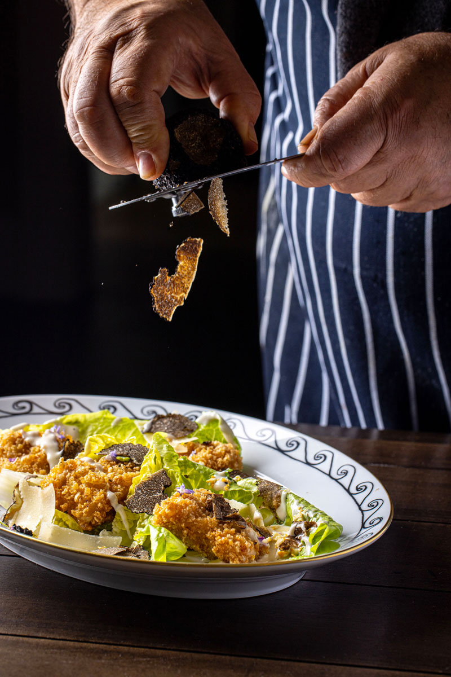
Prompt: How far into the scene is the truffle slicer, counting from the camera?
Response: Relative to the camera, the truffle slicer sits at a depth of 59.3 cm.

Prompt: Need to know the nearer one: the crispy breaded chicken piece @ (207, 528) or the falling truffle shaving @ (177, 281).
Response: For the crispy breaded chicken piece @ (207, 528) versus the falling truffle shaving @ (177, 281), closer to the camera is the crispy breaded chicken piece.

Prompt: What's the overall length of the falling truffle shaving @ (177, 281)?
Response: Tip to tip, the falling truffle shaving @ (177, 281) measures about 5.7 cm.

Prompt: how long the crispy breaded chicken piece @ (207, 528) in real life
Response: Measured along its longest side, the crispy breaded chicken piece @ (207, 528) is about 6.5 cm.

